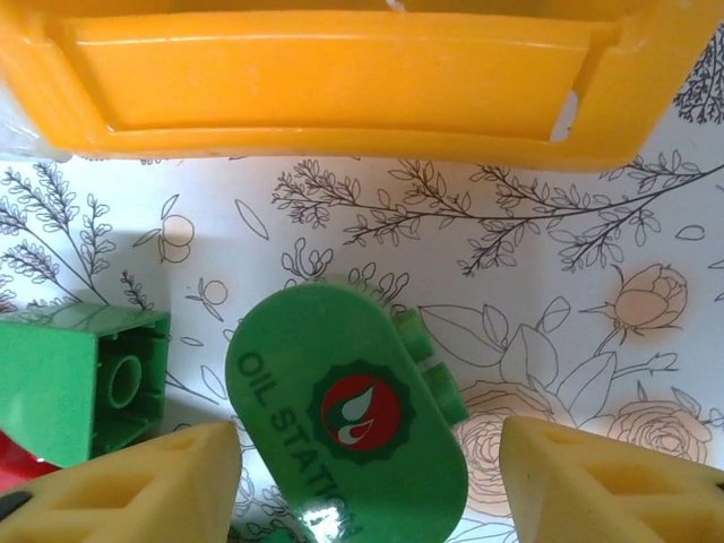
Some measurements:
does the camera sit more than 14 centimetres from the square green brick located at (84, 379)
no
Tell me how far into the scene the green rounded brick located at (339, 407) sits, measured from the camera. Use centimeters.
9.0 centimetres
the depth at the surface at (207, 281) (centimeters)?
12.4 centimetres
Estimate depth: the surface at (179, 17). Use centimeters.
7.5 centimetres
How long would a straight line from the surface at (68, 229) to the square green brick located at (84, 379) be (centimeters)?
5.4 centimetres
